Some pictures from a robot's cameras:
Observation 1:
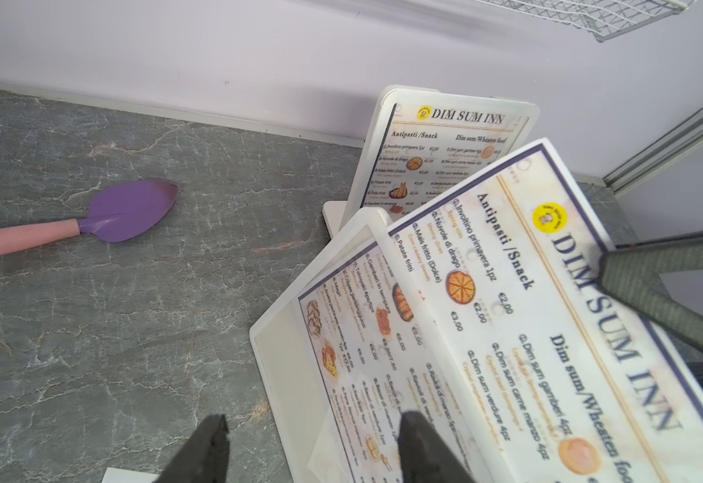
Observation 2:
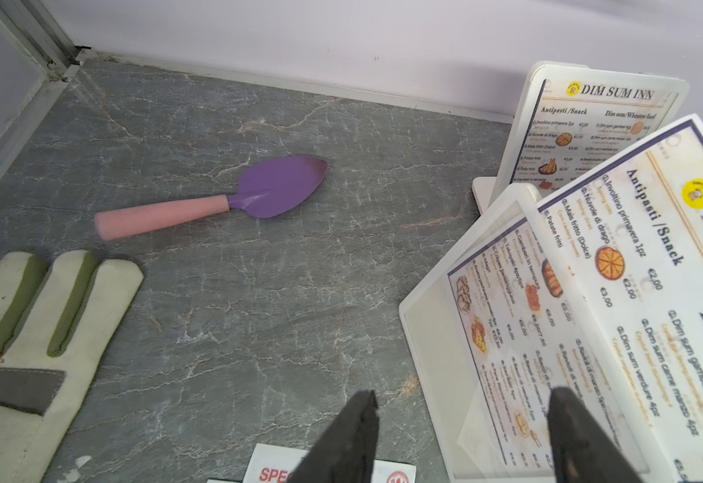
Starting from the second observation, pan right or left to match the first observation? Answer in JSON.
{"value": "right"}

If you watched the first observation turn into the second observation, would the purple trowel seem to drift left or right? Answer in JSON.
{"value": "right"}

